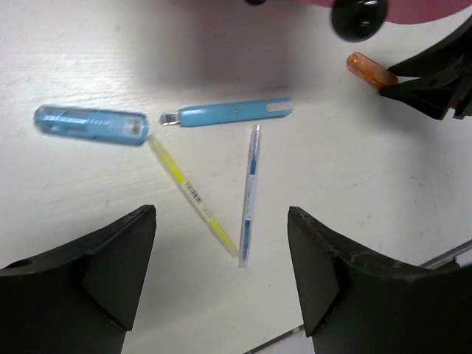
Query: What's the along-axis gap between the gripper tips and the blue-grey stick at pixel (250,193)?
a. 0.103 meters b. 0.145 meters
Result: a. 0.103 meters
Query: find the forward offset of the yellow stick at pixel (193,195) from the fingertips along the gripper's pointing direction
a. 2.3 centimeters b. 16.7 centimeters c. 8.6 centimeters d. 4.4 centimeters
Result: c. 8.6 centimeters
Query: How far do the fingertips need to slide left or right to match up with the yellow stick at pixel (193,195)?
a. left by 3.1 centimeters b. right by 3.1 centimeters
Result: a. left by 3.1 centimeters
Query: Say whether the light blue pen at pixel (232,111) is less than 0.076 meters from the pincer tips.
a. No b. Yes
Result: a. No
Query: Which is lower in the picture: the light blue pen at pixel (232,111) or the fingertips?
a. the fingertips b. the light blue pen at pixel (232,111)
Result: a. the fingertips
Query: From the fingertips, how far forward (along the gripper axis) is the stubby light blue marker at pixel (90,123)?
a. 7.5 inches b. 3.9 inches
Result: b. 3.9 inches
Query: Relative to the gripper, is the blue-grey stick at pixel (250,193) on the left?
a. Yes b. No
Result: b. No
